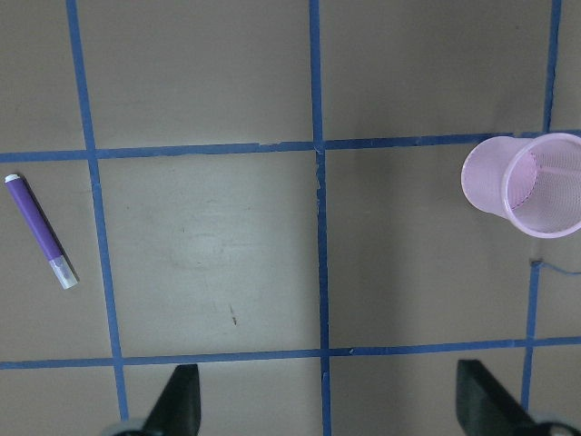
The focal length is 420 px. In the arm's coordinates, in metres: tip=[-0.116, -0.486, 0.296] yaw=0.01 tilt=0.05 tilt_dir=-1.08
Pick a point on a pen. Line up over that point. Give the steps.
Pen: at (14, 183)
Where the gripper would land: (299, 228)
Offset right in the picture: about -0.297 m
Offset up in the picture: about 0.058 m
Picture right, in the arm's axes = (cos(yaw), sin(yaw)) = (cos(0.01), sin(0.01)) = (1.000, 0.010)
Picture up, in the arm's axes = (-sin(yaw), cos(yaw)) = (-0.010, 1.000)
Move = offset right * picture right + offset up * picture up = -0.297 * (1.000, 0.010) + 0.058 * (-0.010, 1.000) = (-0.298, 0.055) m
Goal = tip + move = (-0.116, -0.486) + (-0.298, 0.055) = (-0.414, -0.431) m
Length of the move = sqrt((-0.298)^2 + 0.055^2) = 0.303 m
Lined up already (within 0.02 m)? 0.303 >= 0.02, so no
